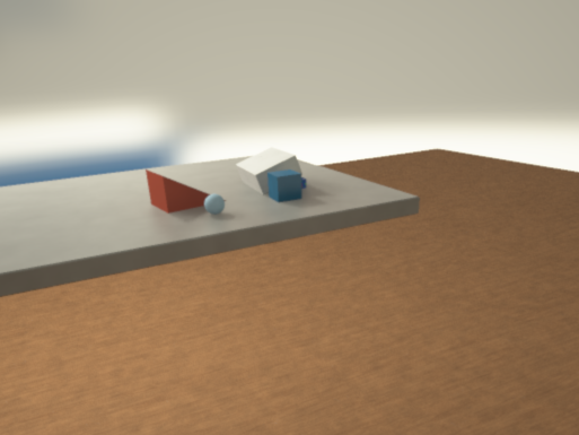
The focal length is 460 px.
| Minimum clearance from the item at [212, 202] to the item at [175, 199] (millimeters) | 44 |
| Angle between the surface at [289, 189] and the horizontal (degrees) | 90 |
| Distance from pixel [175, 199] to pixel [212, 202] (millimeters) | 78 |
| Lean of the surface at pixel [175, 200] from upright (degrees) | 0 |
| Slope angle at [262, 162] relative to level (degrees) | 18 |
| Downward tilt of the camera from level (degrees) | 17 |
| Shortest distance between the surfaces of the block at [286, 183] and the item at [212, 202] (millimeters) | 95 |
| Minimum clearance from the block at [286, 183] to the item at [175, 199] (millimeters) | 74 |
